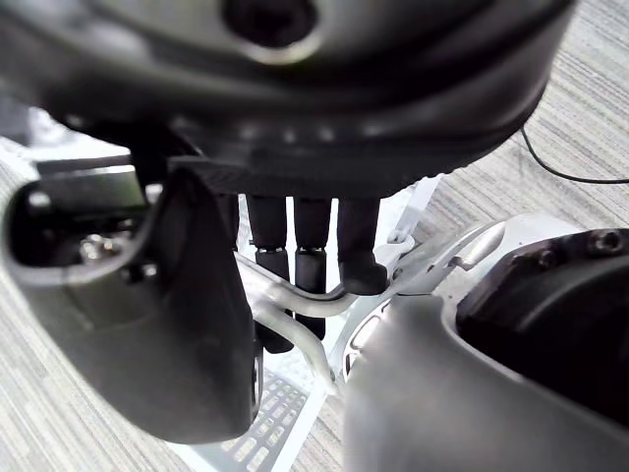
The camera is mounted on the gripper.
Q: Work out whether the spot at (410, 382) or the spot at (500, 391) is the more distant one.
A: the spot at (410, 382)
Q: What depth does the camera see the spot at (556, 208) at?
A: 0.536 m
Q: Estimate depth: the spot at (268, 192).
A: 0.069 m
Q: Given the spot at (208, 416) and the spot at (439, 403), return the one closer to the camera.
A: the spot at (208, 416)
